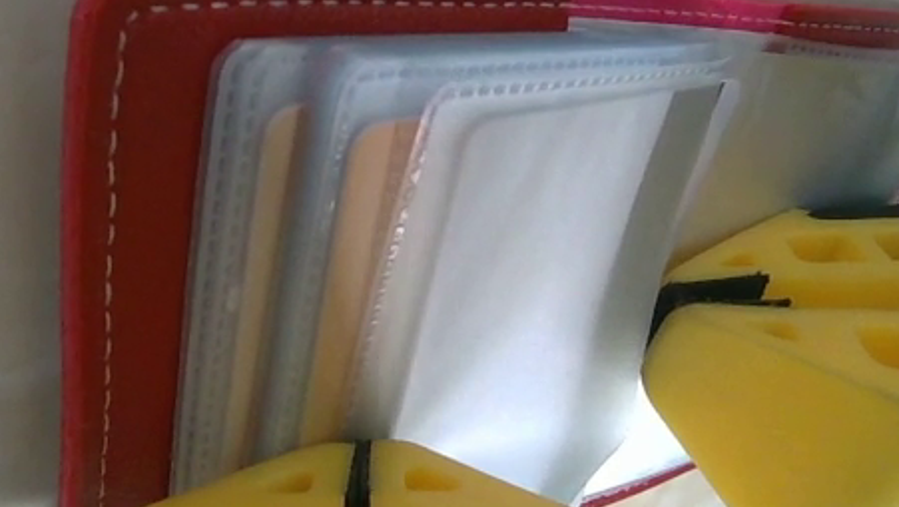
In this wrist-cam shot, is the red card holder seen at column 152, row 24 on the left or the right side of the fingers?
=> left
